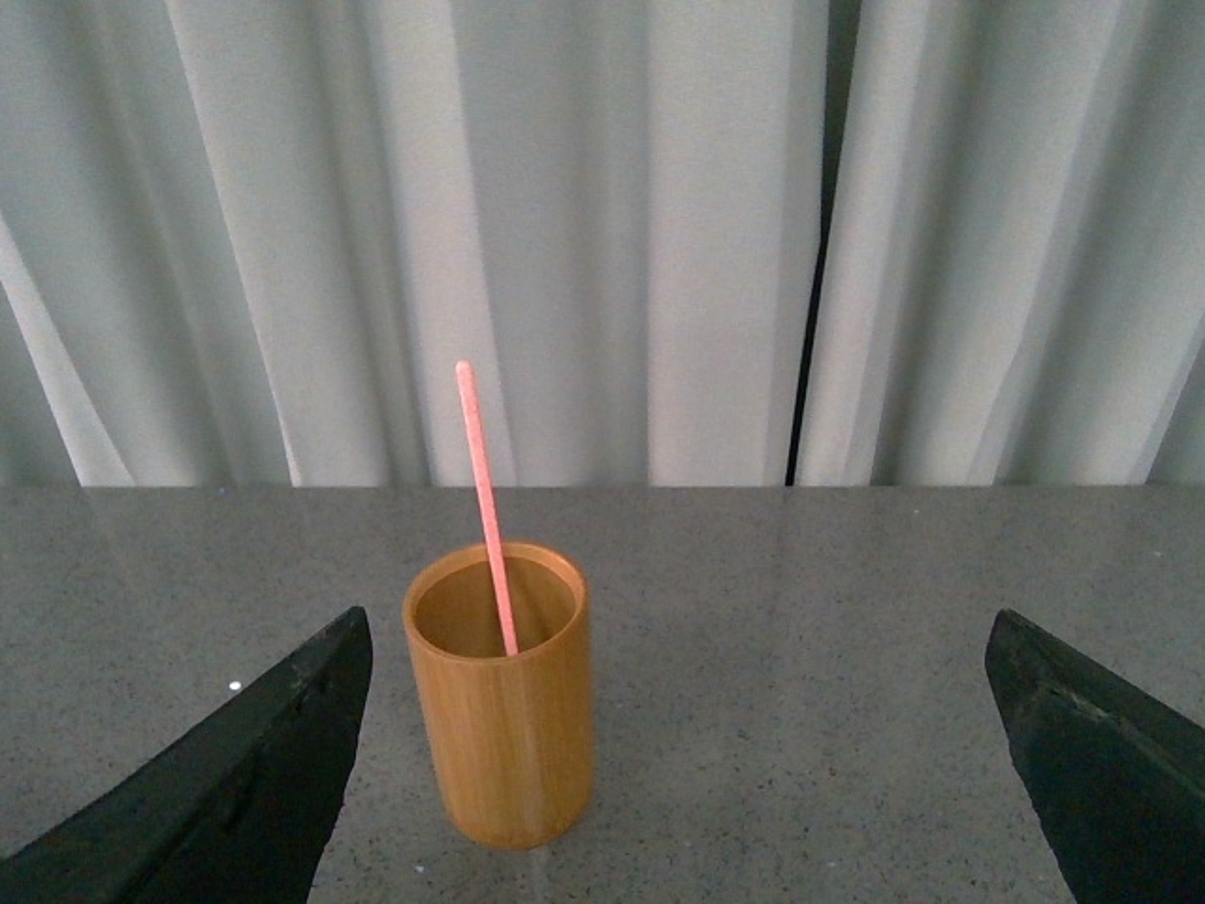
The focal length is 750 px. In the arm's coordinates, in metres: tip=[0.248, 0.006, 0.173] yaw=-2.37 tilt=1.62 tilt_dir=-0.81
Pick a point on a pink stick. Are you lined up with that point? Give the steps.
Pink stick: at (465, 381)
Going straight down, the gripper lands: below the picture
Gap right in the picture: about -0.073 m
Gap up in the picture: about 0.250 m
Picture right, in the arm's axes = (cos(yaw), sin(yaw)) = (cos(-2.37), sin(-2.37)) = (-0.717, -0.697)
Picture up, in the arm's axes = (-sin(yaw), cos(yaw)) = (0.697, -0.717)
Move = gap right * picture right + gap up * picture up = -0.073 * (-0.717, -0.697) + 0.250 * (0.697, -0.717) = (0.227, -0.128) m
Target = tip + move = (0.248, 0.006) + (0.227, -0.128) = (0.475, -0.122) m
Distance to move = sqrt(0.227^2 + (-0.128)^2) = 0.261 m
Lined up (within 0.02 m)? 0.261 >= 0.02, so no
